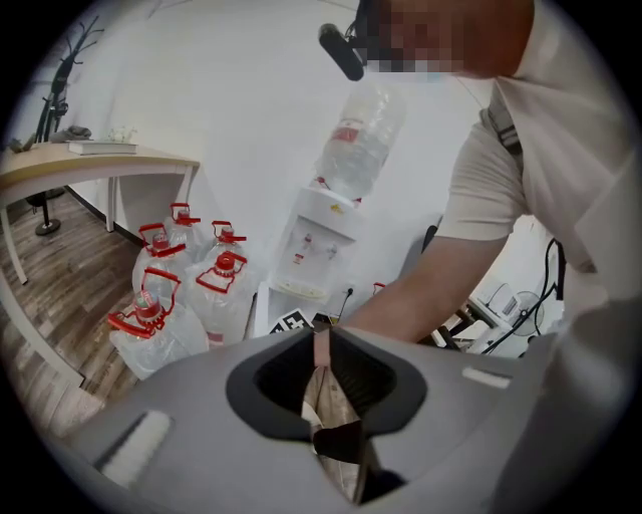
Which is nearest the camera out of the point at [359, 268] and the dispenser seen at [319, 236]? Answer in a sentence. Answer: Comparing the point at [359, 268] with the dispenser seen at [319, 236], the nearer to the camera is the dispenser seen at [319, 236].
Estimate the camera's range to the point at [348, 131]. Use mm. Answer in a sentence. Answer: The point at [348, 131] is at a depth of 459 mm.
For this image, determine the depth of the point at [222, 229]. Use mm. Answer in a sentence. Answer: From where the picture was taken, the point at [222, 229] is about 643 mm away.
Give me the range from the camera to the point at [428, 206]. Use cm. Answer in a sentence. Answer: The point at [428, 206] sits 84 cm from the camera.
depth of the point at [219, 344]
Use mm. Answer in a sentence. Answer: In this image, the depth of the point at [219, 344] is roughly 491 mm.
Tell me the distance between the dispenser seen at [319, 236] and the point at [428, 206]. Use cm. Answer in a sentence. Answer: A string stretched from the dispenser seen at [319, 236] to the point at [428, 206] would measure 80 cm.
